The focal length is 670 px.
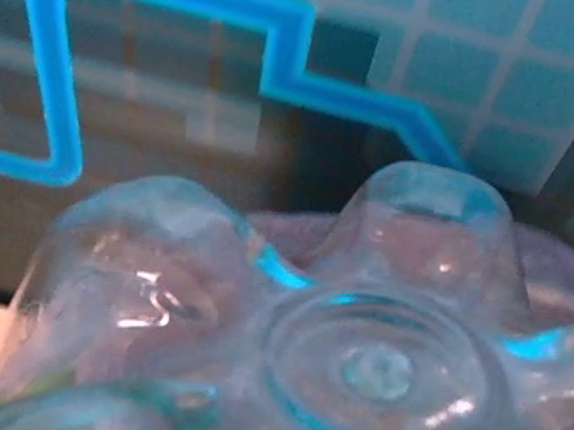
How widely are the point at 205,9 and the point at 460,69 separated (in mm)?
102

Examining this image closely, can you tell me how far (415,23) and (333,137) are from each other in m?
0.07

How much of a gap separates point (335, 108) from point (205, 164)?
0.08m

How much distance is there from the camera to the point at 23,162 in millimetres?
359

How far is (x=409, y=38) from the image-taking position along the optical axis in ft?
0.81

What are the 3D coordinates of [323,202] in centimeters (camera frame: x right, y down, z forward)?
(1.9, -0.7, 33.0)

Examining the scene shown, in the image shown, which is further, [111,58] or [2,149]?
[2,149]

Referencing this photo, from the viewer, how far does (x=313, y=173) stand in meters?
0.32

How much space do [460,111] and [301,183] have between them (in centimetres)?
8.9

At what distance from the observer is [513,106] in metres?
0.26

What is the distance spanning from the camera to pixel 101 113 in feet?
1.04

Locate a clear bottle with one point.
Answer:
[371,383]

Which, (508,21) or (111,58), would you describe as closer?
(508,21)

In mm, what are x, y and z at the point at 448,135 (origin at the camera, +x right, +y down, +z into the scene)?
(69, -34, 280)

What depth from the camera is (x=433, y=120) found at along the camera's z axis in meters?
0.28

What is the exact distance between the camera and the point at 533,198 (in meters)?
0.30

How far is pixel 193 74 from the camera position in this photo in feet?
0.94

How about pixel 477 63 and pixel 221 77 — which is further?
pixel 221 77
